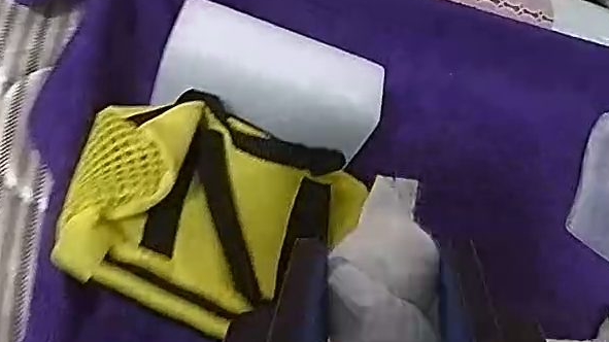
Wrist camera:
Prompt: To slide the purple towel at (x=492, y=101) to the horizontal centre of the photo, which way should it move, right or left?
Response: left

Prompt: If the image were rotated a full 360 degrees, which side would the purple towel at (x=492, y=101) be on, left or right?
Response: right

